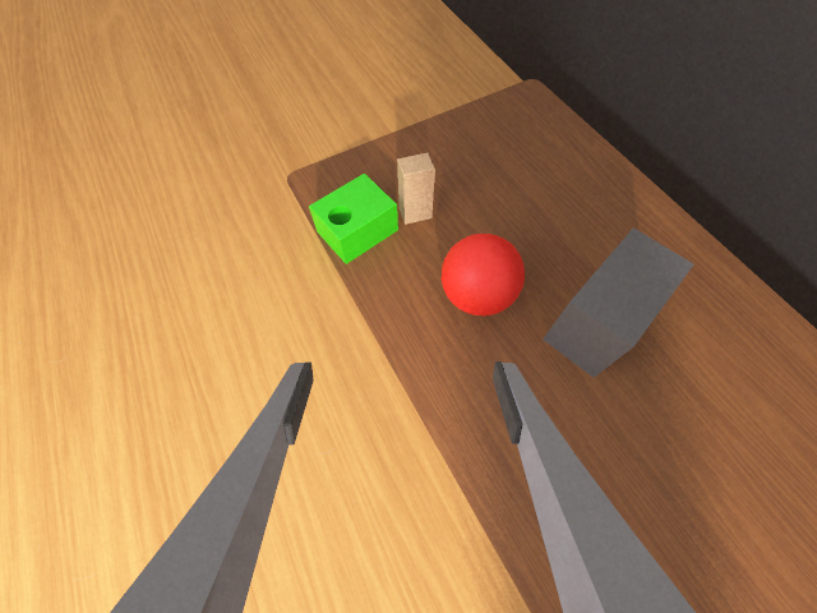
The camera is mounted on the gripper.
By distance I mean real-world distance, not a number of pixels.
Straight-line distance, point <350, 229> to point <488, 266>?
About 5.4 inches
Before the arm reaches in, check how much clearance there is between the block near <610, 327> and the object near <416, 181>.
About 6.6 inches
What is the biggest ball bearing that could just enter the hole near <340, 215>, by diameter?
About 0.9 inches
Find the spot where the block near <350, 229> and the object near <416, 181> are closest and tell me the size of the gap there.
About 0.4 inches
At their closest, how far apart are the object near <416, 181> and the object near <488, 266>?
About 2.6 inches
